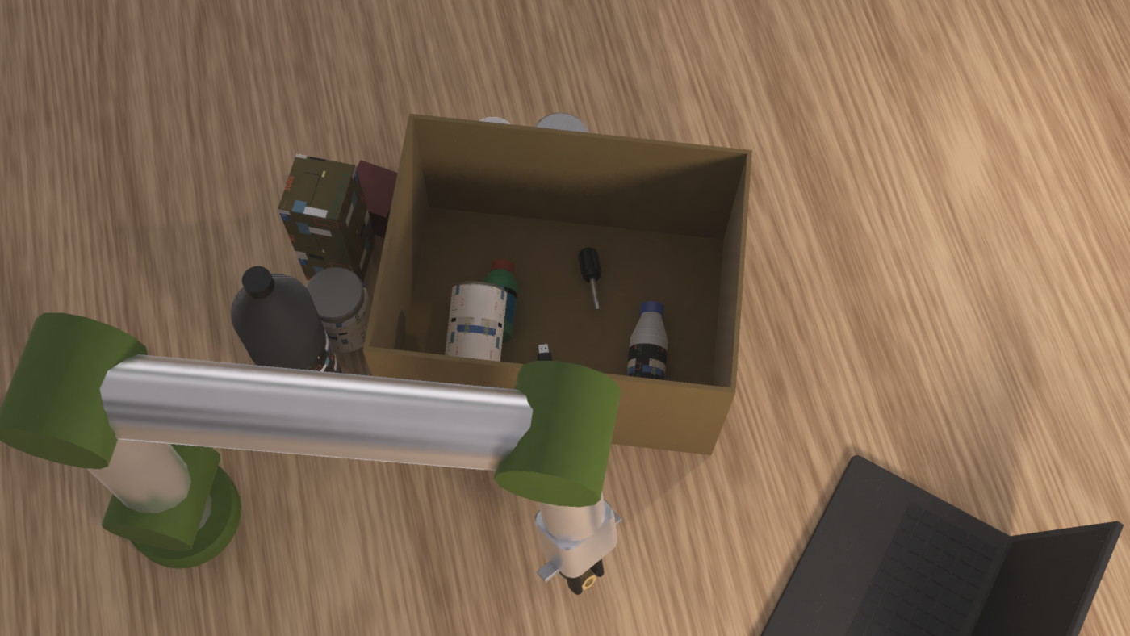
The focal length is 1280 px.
* **distance from camera to the bottle at (281, 323):** 4 ft
* **farther item, the nut at (588, 579) vs the screwdriver at (591, 270):** the screwdriver
* **distance camera to the jar at (341, 307):** 5 ft
* **the point at (904, 485) camera distance:** 5 ft
* **camera range to the point at (868, 82):** 6 ft
